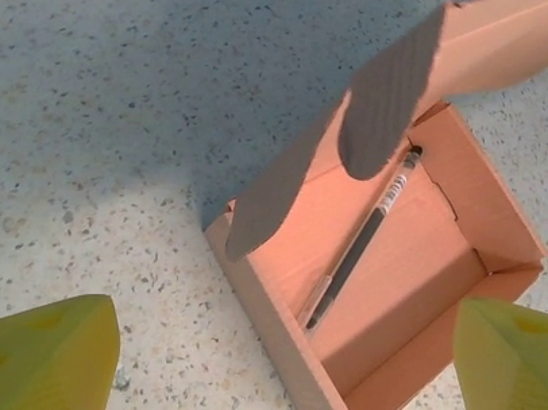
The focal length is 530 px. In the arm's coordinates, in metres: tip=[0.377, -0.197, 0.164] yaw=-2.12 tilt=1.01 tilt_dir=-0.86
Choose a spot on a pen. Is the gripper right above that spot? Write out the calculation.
Pen: pixel (327, 287)
Going straight down, the gripper lands at: (127, 362)
Error right in the picture: about 0.093 m
Error up in the picture: about 0.037 m
Picture right, in the arm's axes = (cos(yaw), sin(yaw)) = (cos(-2.12), sin(-2.12)) = (-0.522, -0.853)
Picture up, in the arm's axes = (-sin(yaw), cos(yaw)) = (0.853, -0.522)
Move = error right * picture right + error up * picture up = 0.093 * (-0.522, -0.853) + 0.037 * (0.853, -0.522) = (-0.017, -0.099) m
Goal = tip + move = (0.377, -0.197) + (-0.017, -0.099) = (0.360, -0.296) m
Length of the move = sqrt((-0.017)^2 + (-0.099)^2) = 0.100 m
Lined up (within 0.02 m)? 0.100 >= 0.02, so no
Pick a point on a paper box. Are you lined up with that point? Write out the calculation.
Paper box: pixel (456, 239)
Going straight down, the gripper lands at: (127, 362)
Error right in the picture: about 0.184 m
Error up in the picture: about 0.074 m
Picture right, in the arm's axes = (cos(yaw), sin(yaw)) = (cos(-2.12), sin(-2.12)) = (-0.522, -0.853)
Picture up, in the arm's axes = (-sin(yaw), cos(yaw)) = (0.853, -0.522)
Move = error right * picture right + error up * picture up = 0.184 * (-0.522, -0.853) + 0.074 * (0.853, -0.522) = (-0.033, -0.196) m
Goal = tip + move = (0.377, -0.197) + (-0.033, -0.196) = (0.344, -0.393) m
Length of the move = sqrt((-0.033)^2 + (-0.196)^2) = 0.199 m
Lined up (within 0.02 m)? 0.199 >= 0.02, so no
